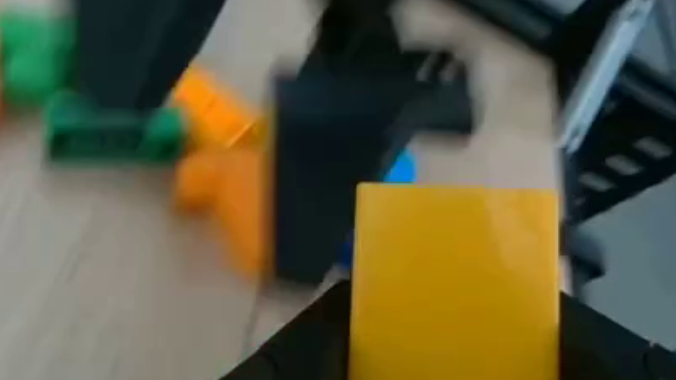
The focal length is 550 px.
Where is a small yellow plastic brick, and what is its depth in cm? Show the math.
Position in the image: (453, 310)
Endpoints: (352, 312), (559, 316)
Span in the image = sqrt((559 - 352)^2 + (316 - 312)^2) = 207 px
Physical span: about 3.1 cm
Distance from the camera = focal length * physical span / span in the image = 550 * 3.1 / 207 = 8.2 cm
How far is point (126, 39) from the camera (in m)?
0.08
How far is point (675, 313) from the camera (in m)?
1.78
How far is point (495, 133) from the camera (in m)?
0.46
